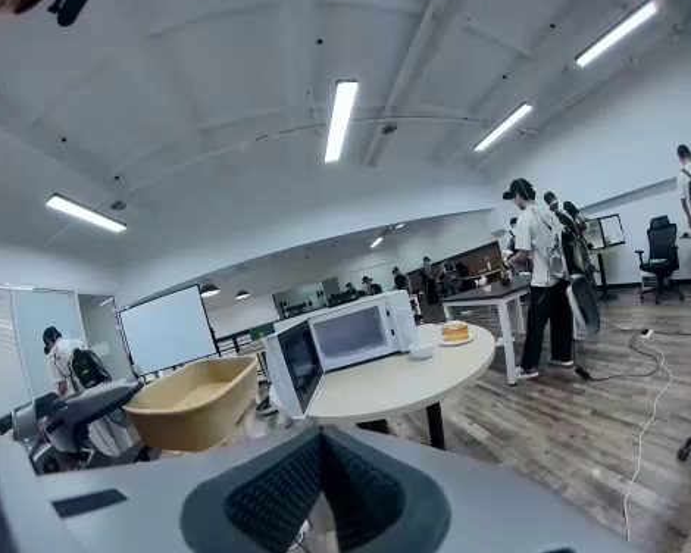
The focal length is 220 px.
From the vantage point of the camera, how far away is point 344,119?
2086 mm

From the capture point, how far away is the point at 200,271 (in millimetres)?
3118

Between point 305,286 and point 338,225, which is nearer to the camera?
point 338,225

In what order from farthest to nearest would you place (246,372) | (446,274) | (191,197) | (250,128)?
(446,274)
(191,197)
(250,128)
(246,372)

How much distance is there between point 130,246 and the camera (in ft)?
9.215

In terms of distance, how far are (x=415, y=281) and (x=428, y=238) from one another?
3.293ft

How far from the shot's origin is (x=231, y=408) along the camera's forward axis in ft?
0.595

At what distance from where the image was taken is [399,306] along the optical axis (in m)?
0.834

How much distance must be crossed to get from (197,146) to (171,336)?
243.6 centimetres

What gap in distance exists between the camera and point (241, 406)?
19.9 cm

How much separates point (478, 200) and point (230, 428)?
223.32 inches

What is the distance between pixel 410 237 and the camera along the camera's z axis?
190.93 inches

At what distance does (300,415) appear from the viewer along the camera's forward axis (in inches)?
19.18

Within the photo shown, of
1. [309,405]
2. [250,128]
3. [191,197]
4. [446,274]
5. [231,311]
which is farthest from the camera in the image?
[446,274]

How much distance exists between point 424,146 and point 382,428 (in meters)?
4.496

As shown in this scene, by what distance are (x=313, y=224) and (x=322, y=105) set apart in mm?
1761

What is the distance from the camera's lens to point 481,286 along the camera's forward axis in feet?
6.731

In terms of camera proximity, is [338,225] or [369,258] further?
[369,258]

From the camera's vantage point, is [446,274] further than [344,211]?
Yes

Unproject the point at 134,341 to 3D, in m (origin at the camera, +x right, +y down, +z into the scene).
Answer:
(-2.489, 0.686, 1.894)

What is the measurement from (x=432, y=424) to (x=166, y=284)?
3.927m

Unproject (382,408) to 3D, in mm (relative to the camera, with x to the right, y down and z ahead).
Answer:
(94, 310, 470)

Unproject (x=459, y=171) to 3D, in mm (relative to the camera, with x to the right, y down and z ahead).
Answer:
(2481, -2340, 4520)
